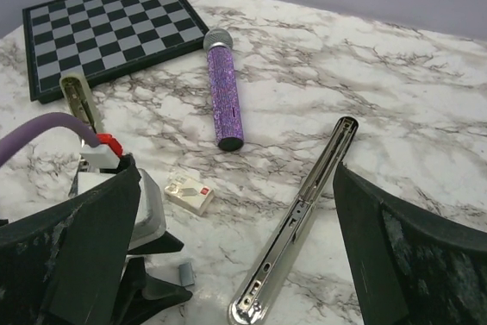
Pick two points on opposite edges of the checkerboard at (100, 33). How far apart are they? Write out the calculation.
Real span ≈ 31.3 cm
Edges: (27, 58), (189, 4)
Apparent span = √((189 - 27)² + (58 - 4)²) = 171 px
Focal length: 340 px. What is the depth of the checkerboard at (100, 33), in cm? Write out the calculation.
Depth = focal length × real span / apparent span = 340 × 31.3 / 171 = 62.2 cm
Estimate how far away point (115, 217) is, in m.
0.123
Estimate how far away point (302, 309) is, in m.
0.334
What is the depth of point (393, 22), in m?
0.632
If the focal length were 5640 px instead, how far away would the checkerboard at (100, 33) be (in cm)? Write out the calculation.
Depth = focal length × real span / apparent span = 5640 × 31.3 / 171 = 1032.4 cm
